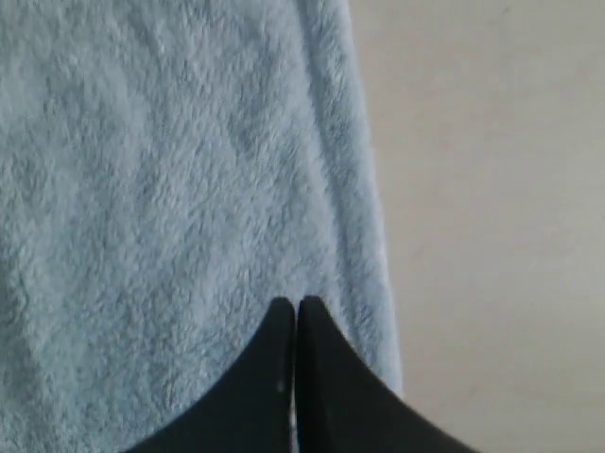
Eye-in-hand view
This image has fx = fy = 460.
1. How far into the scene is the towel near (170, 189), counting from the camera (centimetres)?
17.7 centimeters
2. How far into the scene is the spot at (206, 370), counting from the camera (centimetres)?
17.8 centimeters
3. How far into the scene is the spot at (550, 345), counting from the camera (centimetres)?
21.1 centimeters
